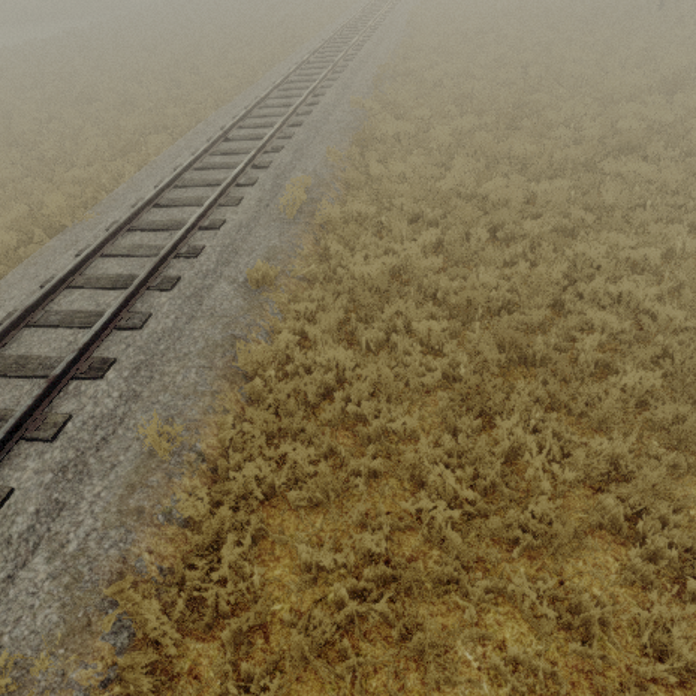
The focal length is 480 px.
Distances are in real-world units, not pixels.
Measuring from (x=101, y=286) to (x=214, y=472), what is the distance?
448 centimetres

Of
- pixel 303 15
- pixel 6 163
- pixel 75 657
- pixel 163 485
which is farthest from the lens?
pixel 303 15

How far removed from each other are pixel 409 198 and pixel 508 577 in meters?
8.25

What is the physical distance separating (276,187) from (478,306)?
6.27m

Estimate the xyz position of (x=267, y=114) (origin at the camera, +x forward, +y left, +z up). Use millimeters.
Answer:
(15776, 2515, 7222)

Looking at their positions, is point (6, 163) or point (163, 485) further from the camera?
point (6, 163)

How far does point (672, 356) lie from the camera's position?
6.56 metres

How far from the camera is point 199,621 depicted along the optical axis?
4.31 metres

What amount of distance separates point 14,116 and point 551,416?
23.3 metres

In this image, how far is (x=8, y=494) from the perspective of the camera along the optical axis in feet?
16.7

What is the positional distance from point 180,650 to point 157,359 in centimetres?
388

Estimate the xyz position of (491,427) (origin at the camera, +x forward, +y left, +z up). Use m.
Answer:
(6.07, -1.86, -1.04)

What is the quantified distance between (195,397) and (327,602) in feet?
10.3

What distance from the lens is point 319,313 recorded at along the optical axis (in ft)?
26.1

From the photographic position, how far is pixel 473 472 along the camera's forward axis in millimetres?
5569

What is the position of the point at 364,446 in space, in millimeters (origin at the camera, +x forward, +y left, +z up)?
(5954, -211, -1267)

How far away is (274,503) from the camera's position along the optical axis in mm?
5516

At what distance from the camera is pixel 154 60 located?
28.1 meters

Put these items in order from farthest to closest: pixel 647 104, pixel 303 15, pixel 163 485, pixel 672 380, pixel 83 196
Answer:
pixel 303 15, pixel 647 104, pixel 83 196, pixel 672 380, pixel 163 485

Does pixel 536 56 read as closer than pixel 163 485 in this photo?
No

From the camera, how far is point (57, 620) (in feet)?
13.7

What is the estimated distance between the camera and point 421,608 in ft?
14.5
